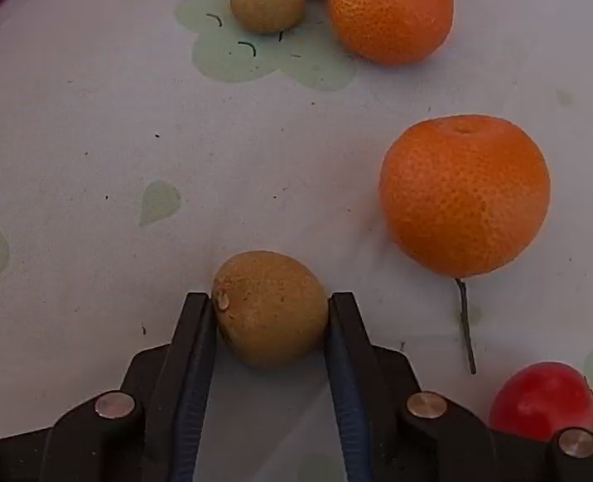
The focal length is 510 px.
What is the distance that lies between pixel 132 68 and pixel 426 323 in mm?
120

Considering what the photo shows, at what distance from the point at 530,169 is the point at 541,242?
3.8 cm

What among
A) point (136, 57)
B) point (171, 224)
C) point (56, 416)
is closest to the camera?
point (56, 416)

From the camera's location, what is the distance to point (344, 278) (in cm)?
13.1

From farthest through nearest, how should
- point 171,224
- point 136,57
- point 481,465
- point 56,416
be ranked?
1. point 136,57
2. point 171,224
3. point 56,416
4. point 481,465

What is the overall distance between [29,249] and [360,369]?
0.321 ft

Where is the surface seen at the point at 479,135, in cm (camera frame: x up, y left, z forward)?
(2.3, -4.2, 10.9)

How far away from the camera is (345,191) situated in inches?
5.51

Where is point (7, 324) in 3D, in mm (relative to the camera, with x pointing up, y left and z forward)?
(-25, 79, 123)

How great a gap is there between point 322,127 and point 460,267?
0.061m

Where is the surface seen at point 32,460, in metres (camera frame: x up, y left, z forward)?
(-0.038, 0.043, 0.071)

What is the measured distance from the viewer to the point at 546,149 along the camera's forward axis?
0.478 feet

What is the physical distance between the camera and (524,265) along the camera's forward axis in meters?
0.133

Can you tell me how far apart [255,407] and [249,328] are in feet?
0.078

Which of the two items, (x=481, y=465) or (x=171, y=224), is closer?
(x=481, y=465)

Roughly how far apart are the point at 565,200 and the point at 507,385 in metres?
0.063

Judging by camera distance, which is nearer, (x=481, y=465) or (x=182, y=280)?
(x=481, y=465)

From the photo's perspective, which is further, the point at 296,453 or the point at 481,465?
the point at 296,453

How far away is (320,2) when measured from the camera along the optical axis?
164 mm

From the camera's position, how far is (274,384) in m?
0.121

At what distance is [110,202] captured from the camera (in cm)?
13.7

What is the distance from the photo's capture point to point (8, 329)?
4.83 inches

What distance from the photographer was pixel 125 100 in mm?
150
